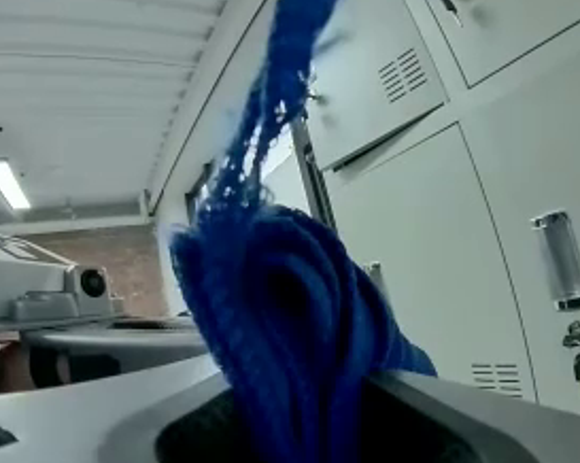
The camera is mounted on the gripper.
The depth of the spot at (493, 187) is 33 cm.
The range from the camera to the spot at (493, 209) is 33 cm.
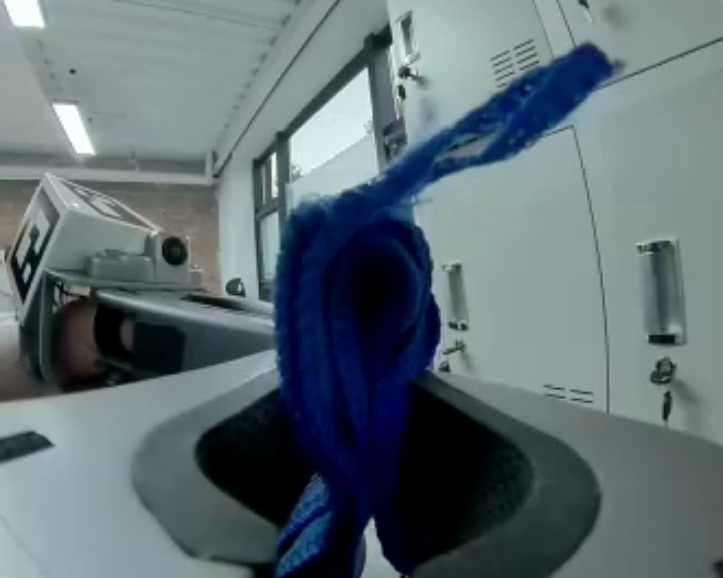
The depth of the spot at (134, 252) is 16 cm.
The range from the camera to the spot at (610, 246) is 31 cm.
